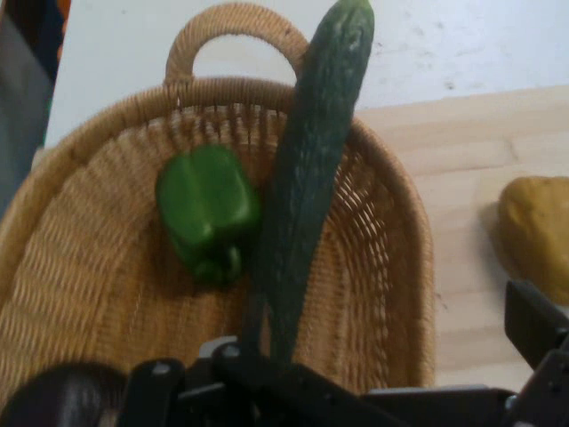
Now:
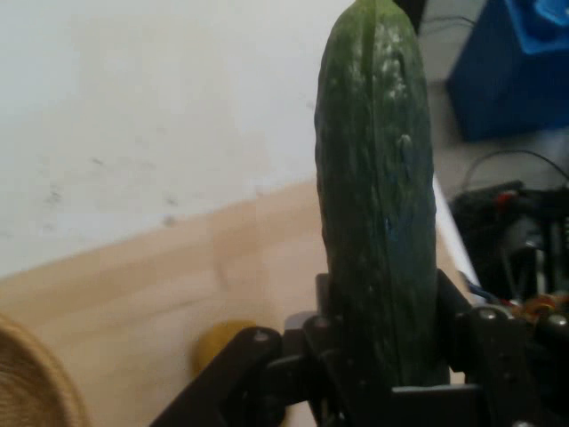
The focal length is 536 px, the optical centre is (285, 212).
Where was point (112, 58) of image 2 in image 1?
out of view
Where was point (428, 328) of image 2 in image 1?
out of view
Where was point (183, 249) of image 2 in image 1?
[468, 121]
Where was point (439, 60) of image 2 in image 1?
out of view
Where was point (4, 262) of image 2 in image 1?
hidden
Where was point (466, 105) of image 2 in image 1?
out of view
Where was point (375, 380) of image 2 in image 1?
on the gripper
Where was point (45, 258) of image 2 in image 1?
hidden
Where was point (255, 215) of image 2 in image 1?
[545, 101]
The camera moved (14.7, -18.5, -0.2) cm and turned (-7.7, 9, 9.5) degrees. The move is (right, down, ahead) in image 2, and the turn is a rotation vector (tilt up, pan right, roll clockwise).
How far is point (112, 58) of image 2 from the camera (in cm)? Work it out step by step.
Same point in image 1: out of view, so can't triangulate
Depth: about 52.4 cm
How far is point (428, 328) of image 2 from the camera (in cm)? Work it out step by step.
Same point in image 1: out of view, so can't triangulate
Depth: about 15.0 cm
